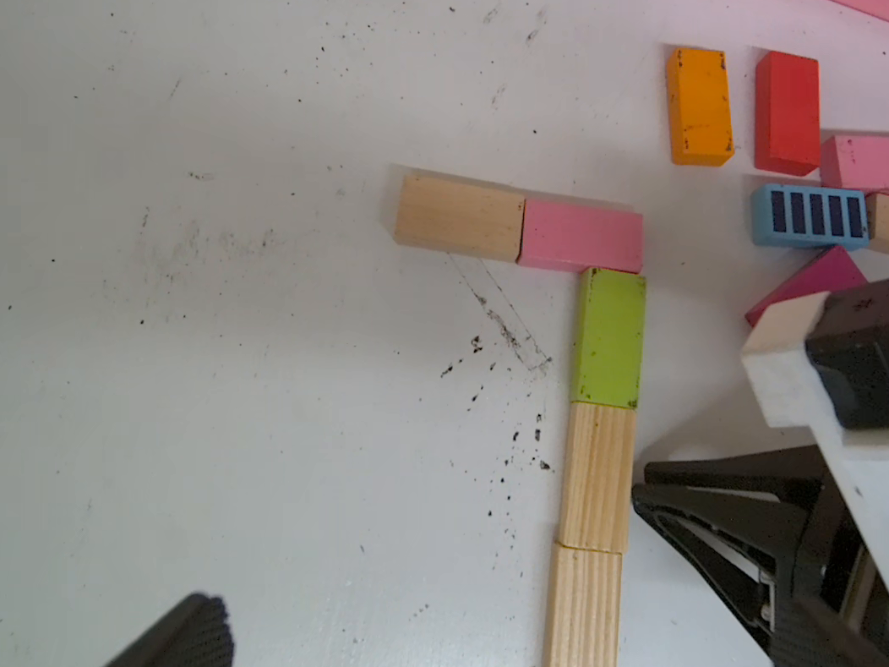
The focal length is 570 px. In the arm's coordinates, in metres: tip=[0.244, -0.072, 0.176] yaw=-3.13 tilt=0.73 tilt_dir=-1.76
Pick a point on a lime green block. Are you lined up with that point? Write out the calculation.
Lime green block: at (612, 291)
Where the gripper would land if it went straight down: (442, 520)
Offset right in the image ≈ 0.076 m
Offset up in the image ≈ 0.096 m
Image right, in the arm's axes = (cos(yaw), sin(yaw)) = (cos(-3.13), sin(-3.13)) = (-1.000, -0.012)
Image up, in the arm's axes = (-sin(yaw), cos(yaw)) = (0.012, -1.000)
Move = offset right * image right + offset up * image up = 0.076 * (-1.000, -0.012) + 0.096 * (0.012, -1.000) = (-0.075, -0.097) m
New position = tip + move = (0.244, -0.072) + (-0.075, -0.097) = (0.169, -0.169) m
Distance to move = sqrt((-0.075)^2 + (-0.097)^2) = 0.123 m
Lined up (within 0.02 m)? 0.123 >= 0.02, so no
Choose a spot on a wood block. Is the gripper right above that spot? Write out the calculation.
Wood block: at (454, 216)
Where the gripper would land if it went straight down: (442, 520)
Offset right in the image ≈ 0.001 m
Offset up in the image ≈ 0.128 m
Image right, in the arm's axes = (cos(yaw), sin(yaw)) = (cos(-3.13), sin(-3.13)) = (-1.000, -0.012)
Image up, in the arm's axes = (-sin(yaw), cos(yaw)) = (0.012, -1.000)
Move = offset right * image right + offset up * image up = 0.001 * (-1.000, -0.012) + 0.128 * (0.012, -1.000) = (0.001, -0.128) m
New position = tip + move = (0.244, -0.072) + (0.001, -0.128) = (0.245, -0.200) m
Distance to move = sqrt(0.001^2 + (-0.128)^2) = 0.128 m
Lined up (within 0.02 m)? 0.128 >= 0.02, so no
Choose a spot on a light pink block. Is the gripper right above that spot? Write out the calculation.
Light pink block: at (871, 164)
Where the gripper would land if it went straight down: (442, 520)
Offset right in the image ≈ 0.223 m
Offset up in the image ≈ 0.166 m
Image right, in the arm's axes = (cos(yaw), sin(yaw)) = (cos(-3.13), sin(-3.13)) = (-1.000, -0.012)
Image up, in the arm's axes = (-sin(yaw), cos(yaw)) = (0.012, -1.000)
Move = offset right * image right + offset up * image up = 0.223 * (-1.000, -0.012) + 0.166 * (0.012, -1.000) = (-0.221, -0.169) m
New position = tip + move = (0.244, -0.072) + (-0.221, -0.169) = (0.023, -0.241) m
Distance to move = sqrt((-0.221)^2 + (-0.169)^2) = 0.278 m
Lined up (within 0.02 m)? 0.278 >= 0.02, so no
